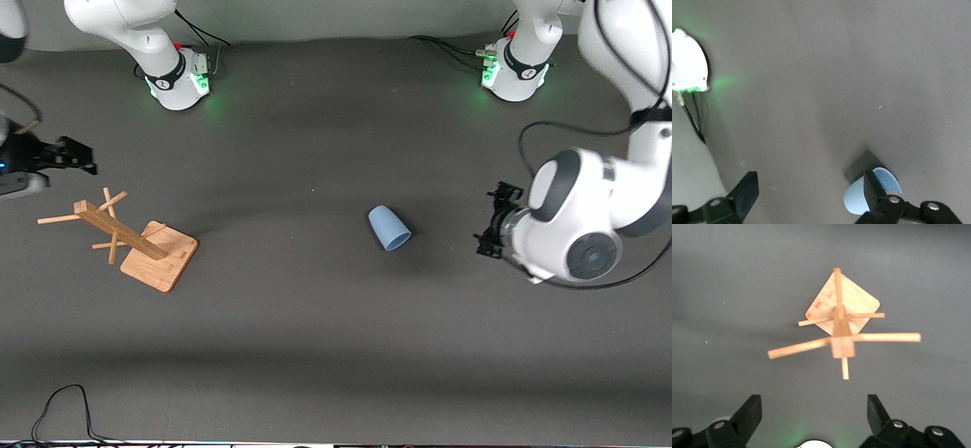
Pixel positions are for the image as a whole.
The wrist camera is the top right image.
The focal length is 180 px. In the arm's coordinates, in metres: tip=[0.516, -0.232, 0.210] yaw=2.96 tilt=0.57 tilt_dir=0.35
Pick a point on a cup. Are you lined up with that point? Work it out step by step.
Cup: pixel (854, 197)
Spot straight below the gripper: (872, 110)
Offset right in the image ≈ -0.007 m
Offset up in the image ≈ -0.163 m
Image right, in the arm's axes = (cos(yaw), sin(yaw)) = (cos(2.96), sin(2.96)) = (-0.984, 0.181)
Image up, in the arm's axes = (-sin(yaw), cos(yaw)) = (-0.181, -0.984)
Move = offset right * image right + offset up * image up = -0.007 * (-0.984, 0.181) + (-0.163) * (-0.181, -0.984) = (0.036, 0.159) m
New position = tip + move = (0.516, -0.232) + (0.036, 0.159) = (0.552, -0.073) m
Length of the move = sqrt(0.036^2 + 0.159^2) = 0.163 m
Lined up (within 0.02 m)? 0.163 >= 0.02, so no
